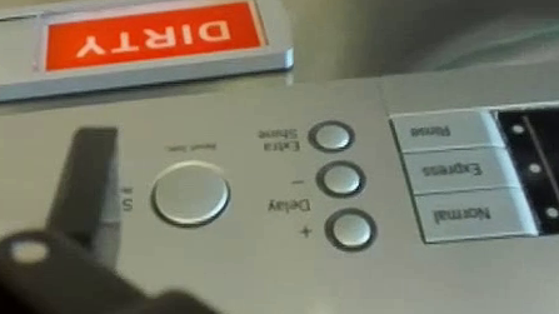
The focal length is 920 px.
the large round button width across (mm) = 21
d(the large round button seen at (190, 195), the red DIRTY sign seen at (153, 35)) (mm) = 89
